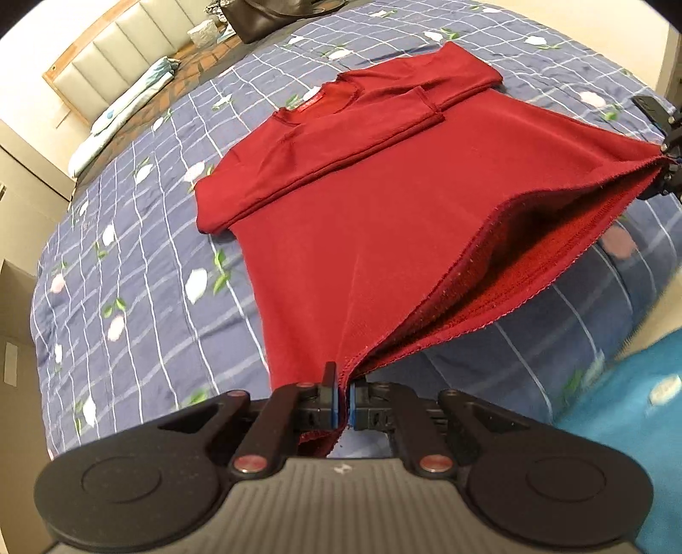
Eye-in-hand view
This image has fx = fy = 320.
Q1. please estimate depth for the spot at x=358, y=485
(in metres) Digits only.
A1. 0.055

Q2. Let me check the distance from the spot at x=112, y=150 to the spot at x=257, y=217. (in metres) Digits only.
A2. 0.960

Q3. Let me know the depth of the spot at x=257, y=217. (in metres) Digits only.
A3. 0.382

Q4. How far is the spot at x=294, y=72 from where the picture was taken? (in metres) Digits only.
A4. 0.541

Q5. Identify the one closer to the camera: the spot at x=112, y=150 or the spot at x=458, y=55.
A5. spot at x=458, y=55

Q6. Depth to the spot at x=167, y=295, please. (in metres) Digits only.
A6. 0.408

